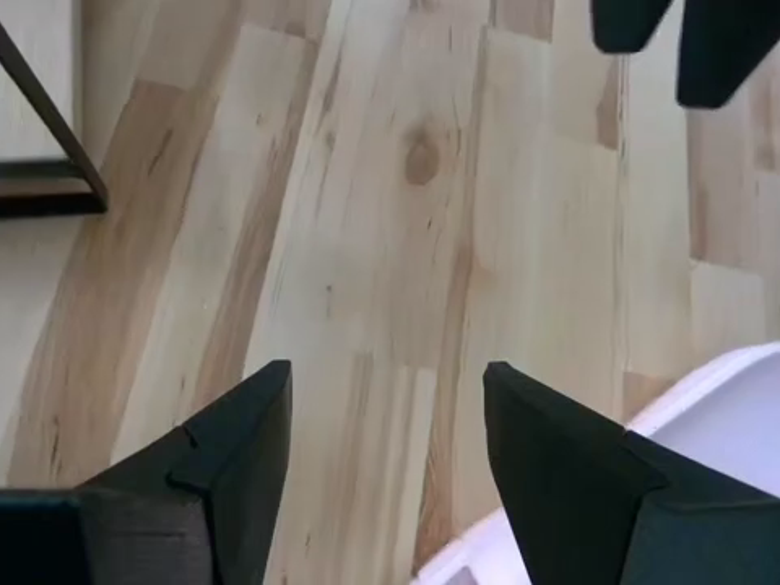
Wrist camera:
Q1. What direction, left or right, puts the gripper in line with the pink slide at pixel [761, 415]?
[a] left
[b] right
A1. b

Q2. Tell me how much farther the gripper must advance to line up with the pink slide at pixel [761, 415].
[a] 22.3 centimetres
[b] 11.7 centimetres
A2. b

